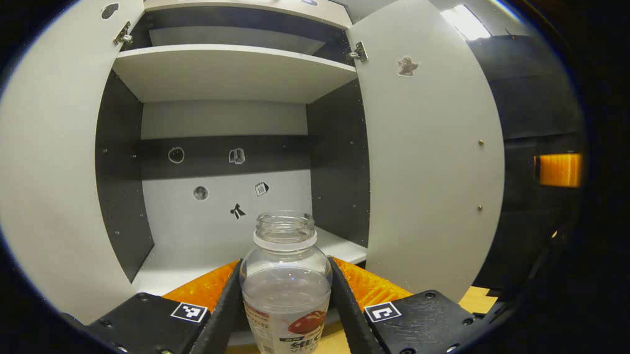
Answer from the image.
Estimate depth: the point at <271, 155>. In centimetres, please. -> Approx. 54.6 centimetres.
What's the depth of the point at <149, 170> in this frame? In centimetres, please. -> Approx. 36.4 centimetres.
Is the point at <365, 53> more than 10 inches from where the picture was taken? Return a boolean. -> True
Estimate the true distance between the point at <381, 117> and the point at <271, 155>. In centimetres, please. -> Approx. 32.4 centimetres.
